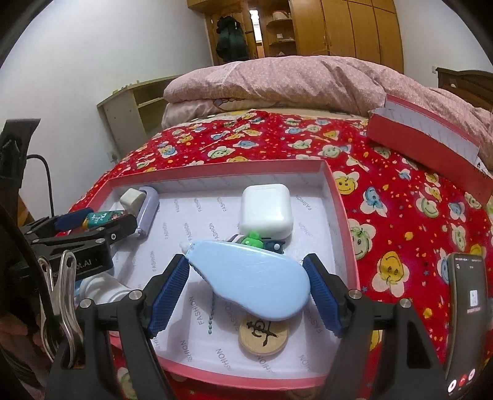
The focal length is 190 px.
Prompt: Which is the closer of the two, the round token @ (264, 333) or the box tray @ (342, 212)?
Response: round token

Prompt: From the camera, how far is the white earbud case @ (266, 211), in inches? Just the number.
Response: 5.8

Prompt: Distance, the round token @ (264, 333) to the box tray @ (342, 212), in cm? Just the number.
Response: 9.6

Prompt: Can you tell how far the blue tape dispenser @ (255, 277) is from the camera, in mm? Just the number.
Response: 100

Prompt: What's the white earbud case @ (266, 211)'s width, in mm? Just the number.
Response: 41

